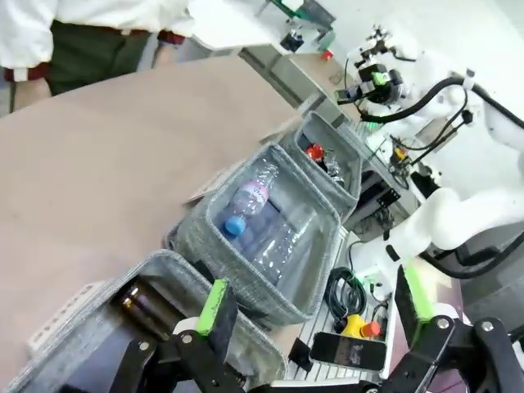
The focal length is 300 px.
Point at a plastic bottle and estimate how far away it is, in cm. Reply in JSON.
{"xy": [250, 198], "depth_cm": 53.7}
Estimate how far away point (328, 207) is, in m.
0.60
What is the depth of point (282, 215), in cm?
60.9
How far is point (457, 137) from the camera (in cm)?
247.8
